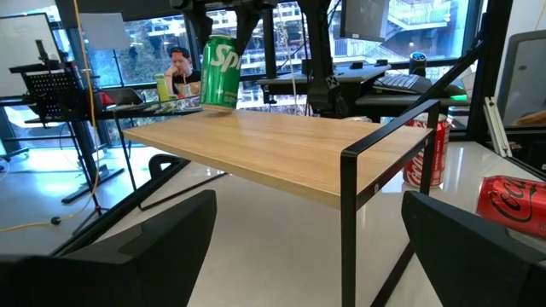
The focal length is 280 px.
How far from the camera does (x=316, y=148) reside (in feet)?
0.957

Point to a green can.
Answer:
(220, 72)

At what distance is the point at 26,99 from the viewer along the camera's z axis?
2.090 meters

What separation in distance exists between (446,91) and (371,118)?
0.289m

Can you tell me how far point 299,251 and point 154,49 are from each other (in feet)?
10.691

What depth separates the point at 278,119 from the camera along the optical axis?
45.6cm

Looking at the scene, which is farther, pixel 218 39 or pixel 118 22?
pixel 118 22

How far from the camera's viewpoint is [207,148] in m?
0.322

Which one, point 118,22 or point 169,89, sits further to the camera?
point 118,22

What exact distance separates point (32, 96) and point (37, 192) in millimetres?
1128

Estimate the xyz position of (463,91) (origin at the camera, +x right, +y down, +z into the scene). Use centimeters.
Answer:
(48.1, -16.6, 69.9)

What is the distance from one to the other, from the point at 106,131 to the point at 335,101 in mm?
3683

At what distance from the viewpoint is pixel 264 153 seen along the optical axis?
0.294m

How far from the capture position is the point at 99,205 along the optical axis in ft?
7.354

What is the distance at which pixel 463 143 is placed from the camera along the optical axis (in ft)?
2.237

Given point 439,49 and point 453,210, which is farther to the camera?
point 439,49

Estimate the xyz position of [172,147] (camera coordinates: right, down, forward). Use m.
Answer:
(-0.127, -0.011, 0.341)

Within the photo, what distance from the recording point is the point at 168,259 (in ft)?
0.242
